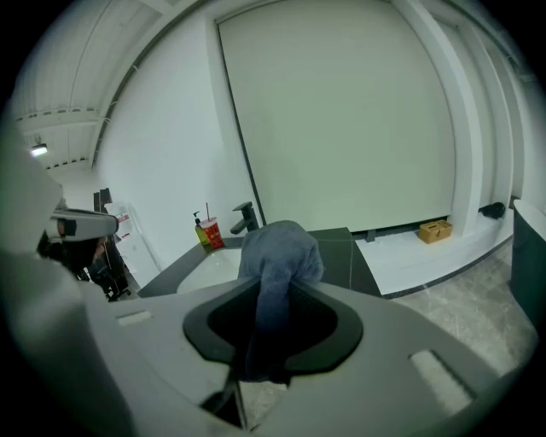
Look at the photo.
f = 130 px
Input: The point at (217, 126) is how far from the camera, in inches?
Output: Approximately 22.0 inches.
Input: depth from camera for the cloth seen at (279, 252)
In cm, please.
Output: The depth is 9.8 centimeters.
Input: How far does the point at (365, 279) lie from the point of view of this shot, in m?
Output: I'd estimate 0.249 meters.
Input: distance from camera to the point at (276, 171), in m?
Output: 0.764 meters from the camera.
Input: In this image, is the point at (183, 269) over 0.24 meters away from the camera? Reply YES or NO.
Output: YES
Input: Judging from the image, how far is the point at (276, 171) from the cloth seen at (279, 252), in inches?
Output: Best guess: 28.8 inches.
